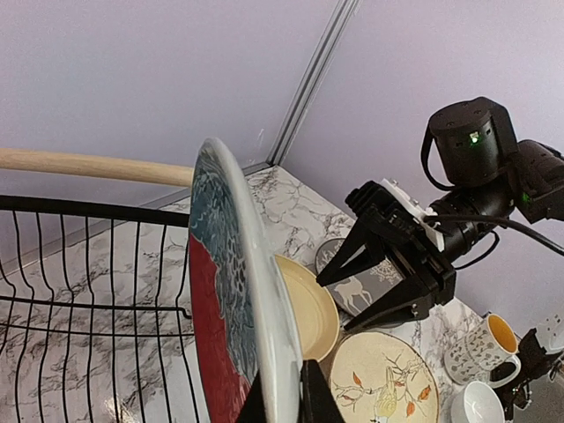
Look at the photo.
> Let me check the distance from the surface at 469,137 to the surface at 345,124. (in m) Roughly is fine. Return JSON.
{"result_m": 0.52}
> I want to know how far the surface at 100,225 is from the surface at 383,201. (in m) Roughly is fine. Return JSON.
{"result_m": 0.42}
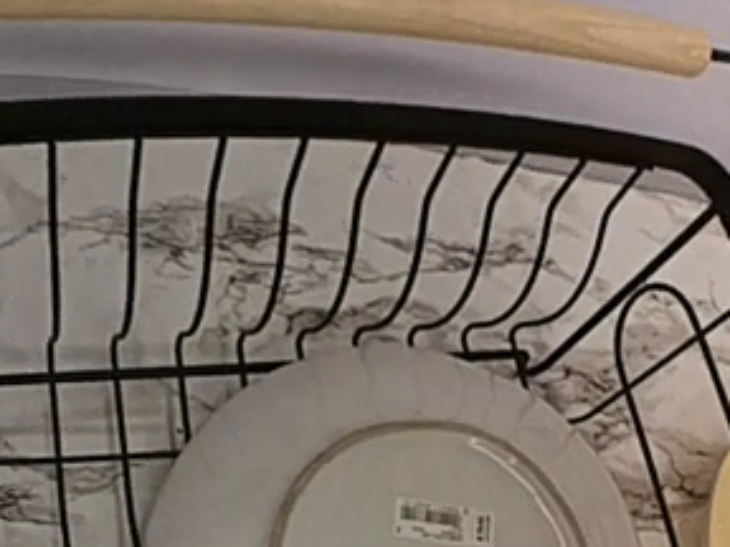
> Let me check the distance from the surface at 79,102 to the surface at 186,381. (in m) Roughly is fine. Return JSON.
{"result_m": 0.16}
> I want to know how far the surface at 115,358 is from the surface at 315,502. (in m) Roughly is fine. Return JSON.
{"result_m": 0.12}
